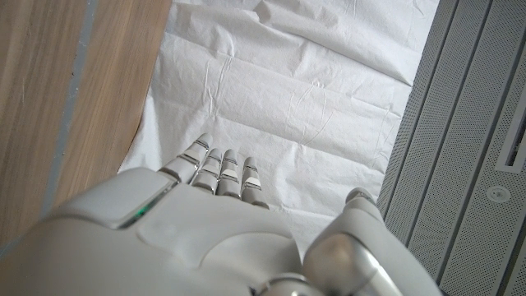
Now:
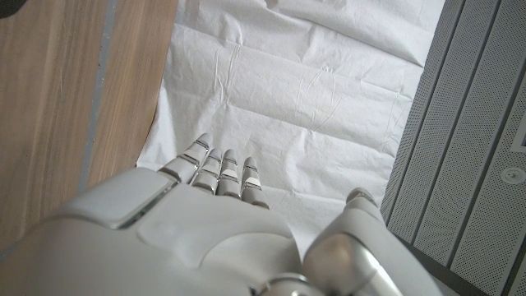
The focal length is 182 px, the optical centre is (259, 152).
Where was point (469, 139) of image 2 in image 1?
[456, 156]
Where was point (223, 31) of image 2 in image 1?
[214, 42]
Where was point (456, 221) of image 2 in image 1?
[445, 238]
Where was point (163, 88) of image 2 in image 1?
[149, 96]
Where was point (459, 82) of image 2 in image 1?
[446, 101]
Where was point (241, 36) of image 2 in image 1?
[232, 48]
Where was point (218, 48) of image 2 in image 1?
[208, 59]
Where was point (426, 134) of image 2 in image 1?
[415, 152]
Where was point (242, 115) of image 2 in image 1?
[231, 127]
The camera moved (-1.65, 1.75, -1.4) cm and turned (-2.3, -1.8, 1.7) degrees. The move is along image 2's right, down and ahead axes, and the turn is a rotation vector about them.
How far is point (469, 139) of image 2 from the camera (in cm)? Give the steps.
Same point in image 1: (456, 156)
Lens distortion: small
Without the rotation = (456, 156) rotated by (2.3, 1.8, -1.7) degrees = (469, 143)
Parallax in y = 143 - 139 = 4 px, too small to triangulate
Depth ≈ 104.0 cm
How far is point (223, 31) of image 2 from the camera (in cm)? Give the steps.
Same point in image 1: (214, 42)
Lens distortion: small, but non-square pixels can throw off triangulation
Depth ≈ 55.1 cm
